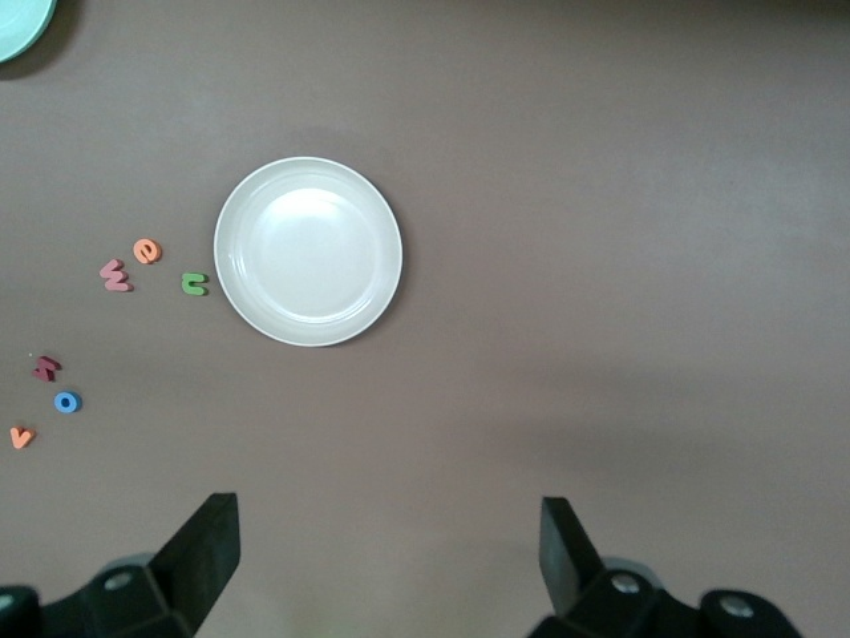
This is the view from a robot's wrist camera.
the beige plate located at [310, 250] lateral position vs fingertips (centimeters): left 11
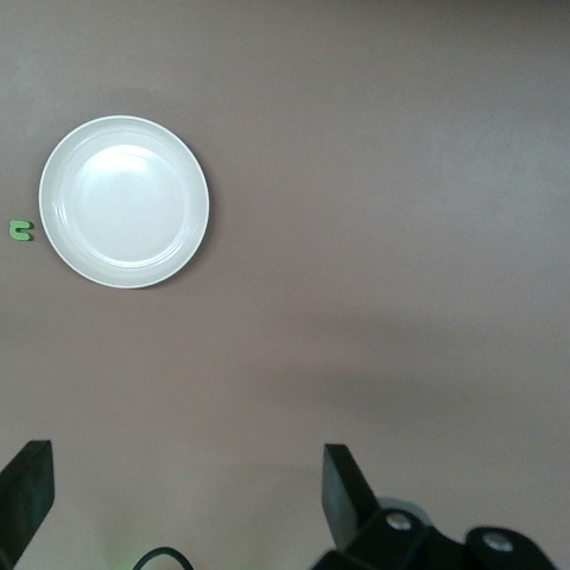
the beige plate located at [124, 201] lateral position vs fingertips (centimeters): left 10
